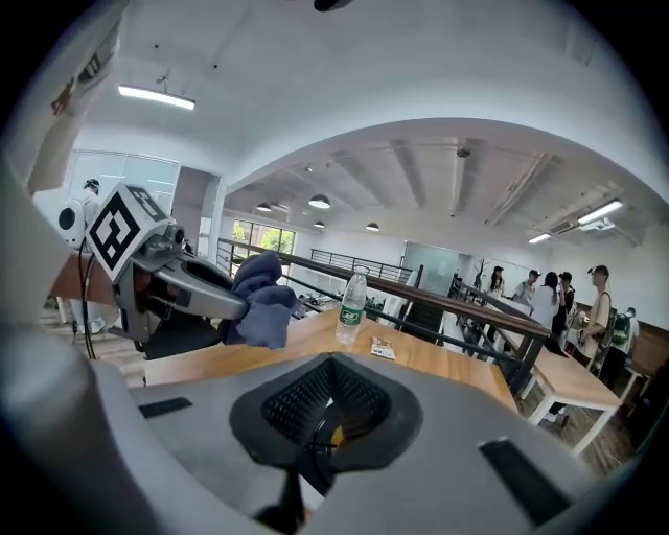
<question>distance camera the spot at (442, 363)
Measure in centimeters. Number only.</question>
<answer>54.2</answer>
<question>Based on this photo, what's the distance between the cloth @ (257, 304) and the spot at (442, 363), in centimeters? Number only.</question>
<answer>75.0</answer>
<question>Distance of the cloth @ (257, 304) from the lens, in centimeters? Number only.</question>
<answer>16.6</answer>
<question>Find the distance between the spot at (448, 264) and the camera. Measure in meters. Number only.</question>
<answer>4.958</answer>
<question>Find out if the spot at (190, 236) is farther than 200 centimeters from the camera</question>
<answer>Yep</answer>
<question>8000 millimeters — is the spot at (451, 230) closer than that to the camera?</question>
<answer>Yep</answer>
